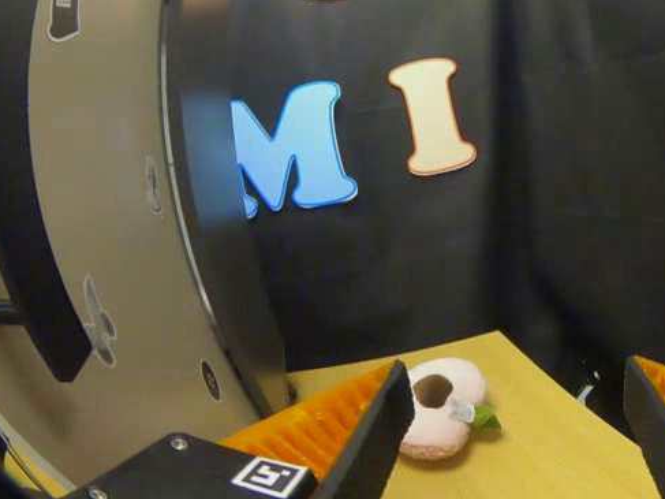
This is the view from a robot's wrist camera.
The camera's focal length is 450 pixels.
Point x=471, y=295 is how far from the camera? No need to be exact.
99 cm from the camera.

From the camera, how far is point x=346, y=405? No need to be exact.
Around 13 cm.

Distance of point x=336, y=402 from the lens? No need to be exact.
The camera is 13 cm from point x=336, y=402.

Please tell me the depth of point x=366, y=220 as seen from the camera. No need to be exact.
It's roughly 97 cm from the lens.

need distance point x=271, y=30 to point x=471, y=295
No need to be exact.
Roughly 86 cm in a straight line.

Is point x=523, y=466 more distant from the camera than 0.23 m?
Yes.

